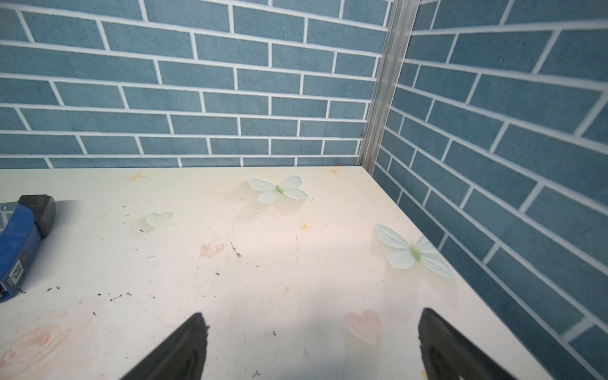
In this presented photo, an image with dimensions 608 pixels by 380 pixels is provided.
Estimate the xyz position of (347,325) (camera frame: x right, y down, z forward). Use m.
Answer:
(0.041, 0.120, 0.214)

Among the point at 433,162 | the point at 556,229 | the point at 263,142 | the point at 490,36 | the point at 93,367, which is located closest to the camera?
the point at 93,367

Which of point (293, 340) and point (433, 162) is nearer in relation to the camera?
point (293, 340)

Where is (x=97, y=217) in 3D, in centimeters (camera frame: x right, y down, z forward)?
(-29.0, 2.7, 29.5)

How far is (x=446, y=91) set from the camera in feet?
1.046

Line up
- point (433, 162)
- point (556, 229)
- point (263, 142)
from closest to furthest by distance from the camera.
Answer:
point (556, 229) → point (433, 162) → point (263, 142)

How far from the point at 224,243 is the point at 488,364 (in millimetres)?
274

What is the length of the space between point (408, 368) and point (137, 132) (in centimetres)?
53.9

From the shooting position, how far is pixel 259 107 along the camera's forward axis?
1.390 ft

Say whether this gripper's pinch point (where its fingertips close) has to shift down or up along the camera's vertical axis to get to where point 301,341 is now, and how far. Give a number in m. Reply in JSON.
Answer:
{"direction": "down", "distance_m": 0.074}

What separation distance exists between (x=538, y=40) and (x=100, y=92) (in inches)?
24.09

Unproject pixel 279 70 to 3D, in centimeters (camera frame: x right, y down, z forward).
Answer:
(-5.0, -21.8, 39.5)

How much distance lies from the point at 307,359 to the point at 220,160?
39.6 cm

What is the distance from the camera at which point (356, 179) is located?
47.0cm

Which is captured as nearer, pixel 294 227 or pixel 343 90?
pixel 294 227

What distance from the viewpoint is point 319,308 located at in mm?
224

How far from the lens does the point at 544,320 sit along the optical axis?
0.221m

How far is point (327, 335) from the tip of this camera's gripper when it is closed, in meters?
0.132

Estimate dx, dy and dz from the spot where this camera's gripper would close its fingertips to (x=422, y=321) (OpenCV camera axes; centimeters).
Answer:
(4.8, -0.2, -0.6)

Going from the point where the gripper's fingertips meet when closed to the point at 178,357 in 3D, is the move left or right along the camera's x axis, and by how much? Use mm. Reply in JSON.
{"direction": "left", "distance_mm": 44}

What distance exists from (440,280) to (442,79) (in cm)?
27.2

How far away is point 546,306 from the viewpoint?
0.719ft

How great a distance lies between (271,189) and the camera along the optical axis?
1.322 ft

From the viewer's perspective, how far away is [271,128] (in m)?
0.450

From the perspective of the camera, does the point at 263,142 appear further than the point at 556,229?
Yes

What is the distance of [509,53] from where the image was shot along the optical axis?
0.240 metres

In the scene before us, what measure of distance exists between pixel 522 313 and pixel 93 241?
0.510 metres
